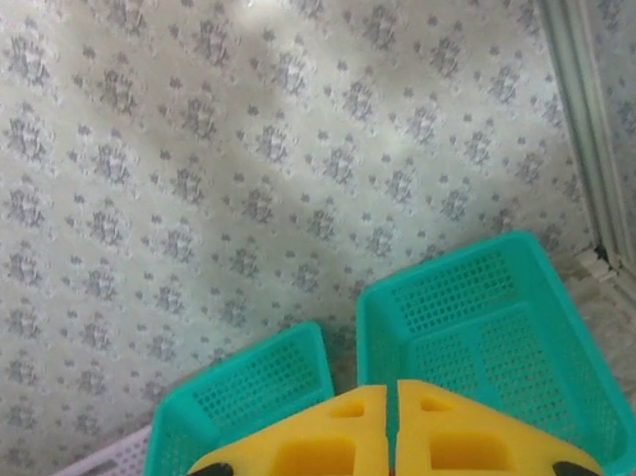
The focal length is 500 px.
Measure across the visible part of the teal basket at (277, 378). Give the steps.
Physical span: about 26.6 cm
Edges: (144, 466), (323, 346)
Span in pixels = sqrt((323 - 144)^2 + (466 - 346)^2) = 216 px
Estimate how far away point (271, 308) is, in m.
0.714
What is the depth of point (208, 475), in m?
0.062
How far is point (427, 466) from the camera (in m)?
0.064
